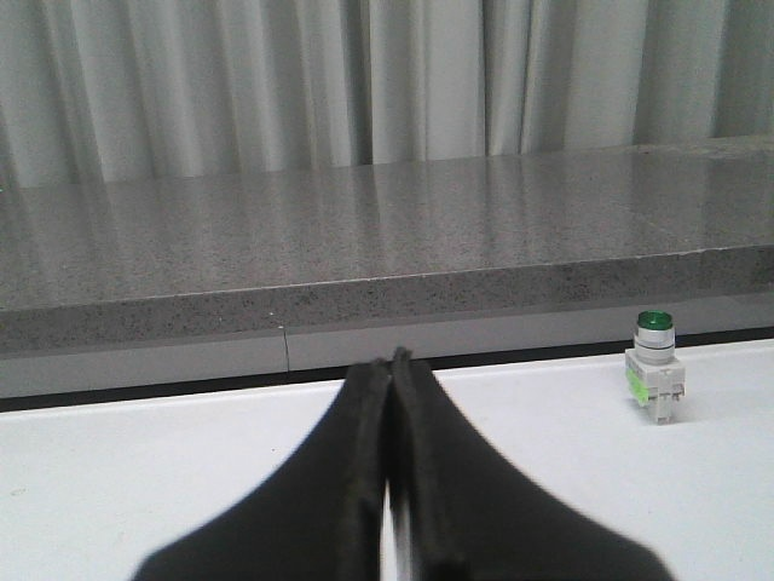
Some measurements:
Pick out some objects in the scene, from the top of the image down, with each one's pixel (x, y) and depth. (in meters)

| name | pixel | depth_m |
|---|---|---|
| gray curtain | [97, 90] | 1.053 |
| white bottle with green cap | [657, 379] | 0.435 |

